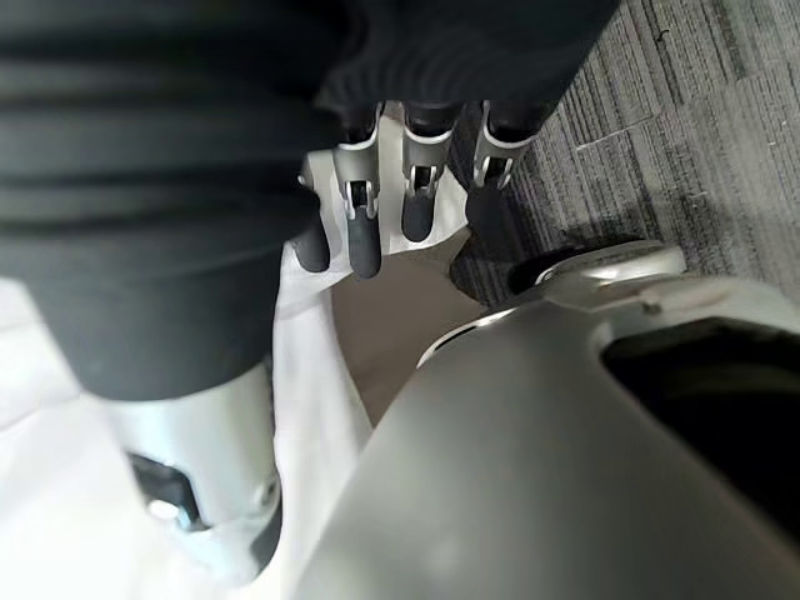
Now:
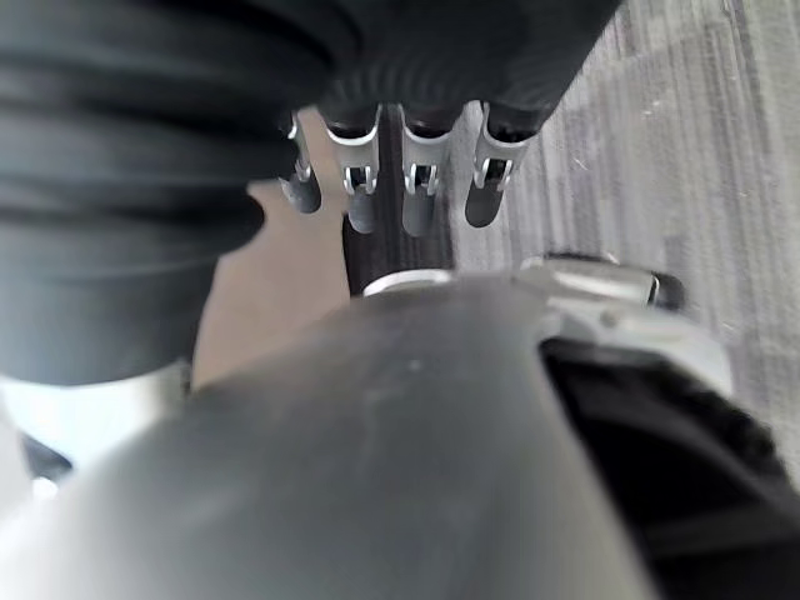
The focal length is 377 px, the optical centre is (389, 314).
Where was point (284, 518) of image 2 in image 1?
out of view
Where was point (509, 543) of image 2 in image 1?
out of view
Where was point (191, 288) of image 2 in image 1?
on the gripper
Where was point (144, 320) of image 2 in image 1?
on the gripper
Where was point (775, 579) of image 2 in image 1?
out of view
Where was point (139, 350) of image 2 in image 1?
on the gripper
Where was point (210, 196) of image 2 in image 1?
on the gripper
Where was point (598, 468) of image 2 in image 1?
on the gripper
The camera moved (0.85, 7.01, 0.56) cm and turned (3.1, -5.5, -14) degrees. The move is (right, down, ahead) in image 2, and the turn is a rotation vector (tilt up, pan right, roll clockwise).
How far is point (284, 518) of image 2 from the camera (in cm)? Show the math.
Match in image 1: out of view, so can't triangulate
Depth ≈ 6.8 cm
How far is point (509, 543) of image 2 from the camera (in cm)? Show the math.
Match in image 1: out of view, so can't triangulate
Depth ≈ 7.2 cm
